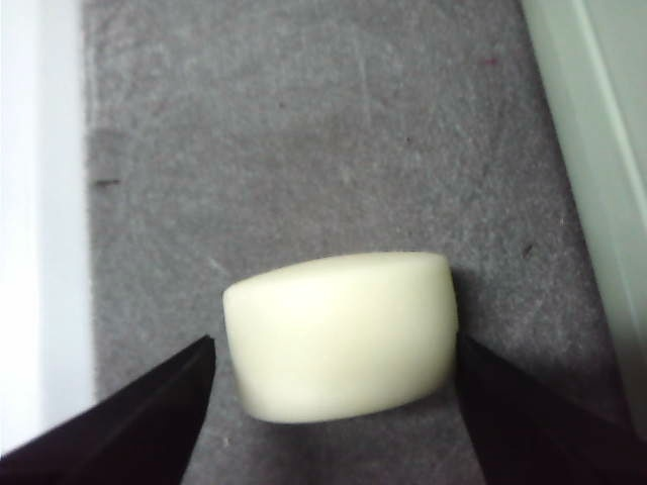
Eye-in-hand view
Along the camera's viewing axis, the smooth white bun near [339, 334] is 10.0 cm out.
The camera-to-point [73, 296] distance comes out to 15.1 cm.
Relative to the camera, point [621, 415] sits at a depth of 13.3 cm.
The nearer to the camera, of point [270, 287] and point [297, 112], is point [270, 287].
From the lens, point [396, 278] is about 10.6 cm away.
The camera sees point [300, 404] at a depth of 9.9 cm.
